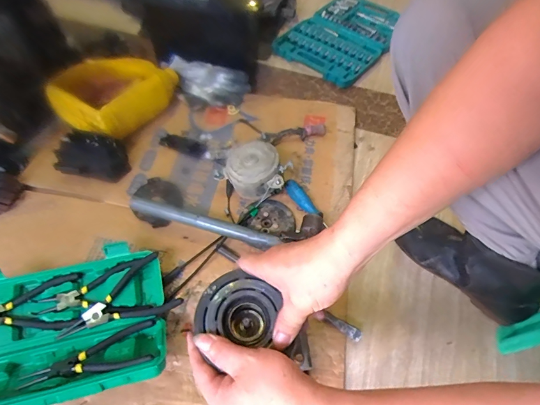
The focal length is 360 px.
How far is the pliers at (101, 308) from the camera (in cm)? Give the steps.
Edge pixels: (58, 337), (183, 300)
Actual span parallel to the image plane ≈ 18.7 cm
Span in the image = √((183 − 58)² + (337 − 300)²) = 130 px
Depth = focal length × actual span ÷ span in the image = 360 × 18.7 ÷ 130 = 51.8 cm
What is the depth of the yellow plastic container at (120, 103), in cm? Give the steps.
Edge pixels: (49, 80), (167, 107)
Actual span parallel to the image plane ≈ 25.0 cm
Span in the image = √((167 − 49)² + (107 − 80)²) = 121 px
Depth = focal length × actual span ÷ span in the image = 360 × 25.0 ÷ 121 = 74.4 cm
